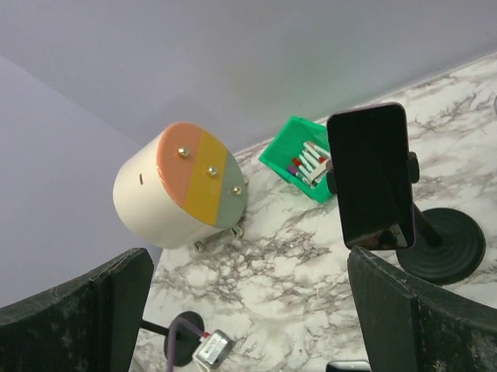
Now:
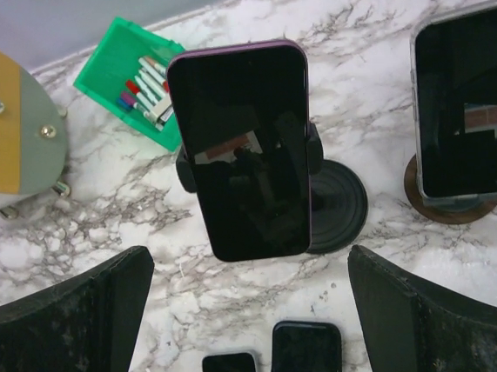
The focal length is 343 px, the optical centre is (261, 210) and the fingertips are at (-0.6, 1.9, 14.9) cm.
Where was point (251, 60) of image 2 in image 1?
[372, 115]
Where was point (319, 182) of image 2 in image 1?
[438, 224]
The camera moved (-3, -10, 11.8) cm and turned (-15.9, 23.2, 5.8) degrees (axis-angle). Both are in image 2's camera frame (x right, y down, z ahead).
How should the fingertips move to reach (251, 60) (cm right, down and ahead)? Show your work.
In image 1: (372, 115)
Lens distortion: small
With the camera's turn undone = (372, 115) rotated by (15.9, -23.2, -5.8) degrees = (217, 2)
Disparity in y = 2 - 60 = -58 px
Pixels from centre = 2 - 210 = -208 px
Depth = (focal length · move down - pixels from centre · move ahead) / disparity = (343 · (-10) - (-208) · 11.8) / (-58) = (-3430 - (-2454.4)) / (-58) = -975.6 / (-58) = 16.8 cm
Right of the camera = (x - centre x) · depth / focal length = (251 - 261) · 16.8 / 343 = -0.5 cm
Down from the camera = (y - centre y) · depth / focal length = (60 - 210) · 16.8 / 343 = -7.3 cm
Offset = (right, down, depth) - fingertips = (-0.5, -7.3, 16.8) - (-0.6, 1.9, 14.9) = (0.1, -9.2, 1.9) cm
Would the fingertips close on that exact spot? no
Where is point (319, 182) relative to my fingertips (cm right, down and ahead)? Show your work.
In image 1: (438, 224)
Lens distortion: small
With the camera's turn undone = (438, 224) rotated by (15.9, -23.2, -5.8) degrees = (284, 120)
Disparity in y = 120 - 182 = -62 px
Pixels from centre = 120 - 210 = -90 px
Depth = (focal length · move down - pixels from centre · move ahead) / disparity = (343 · (-10) - (-90) · 11.8) / (-62) = (-3430 - (-1062)) / (-62) = -2368 / (-62) = 38.2 cm
Right of the camera = (x - centre x) · depth / focal length = (319 - 261) · 38.2 / 343 = 6.5 cm
Down from the camera = (y - centre y) · depth / focal length = (182 - 210) · 38.2 / 343 = -3.1 cm
Offset = (right, down, depth) - fingertips = (6.5, -3.1, 38.2) - (-0.6, 1.9, 14.9) = (7.1, -5.0, 23.3) cm
Would the fingertips close on that exact spot? no
